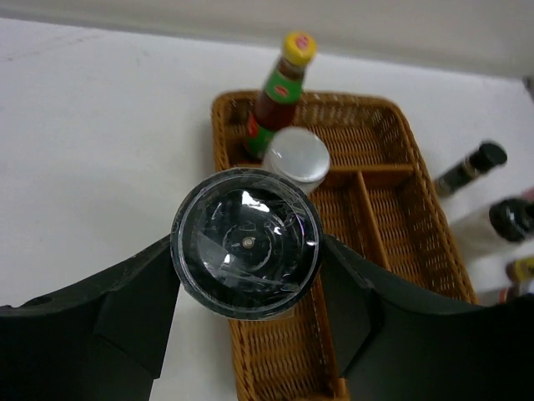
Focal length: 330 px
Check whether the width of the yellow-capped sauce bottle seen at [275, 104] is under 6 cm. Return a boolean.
True
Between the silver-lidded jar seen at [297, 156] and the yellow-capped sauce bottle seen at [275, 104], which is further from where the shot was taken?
The yellow-capped sauce bottle.
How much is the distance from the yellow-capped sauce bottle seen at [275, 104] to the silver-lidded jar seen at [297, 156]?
9.0 cm.
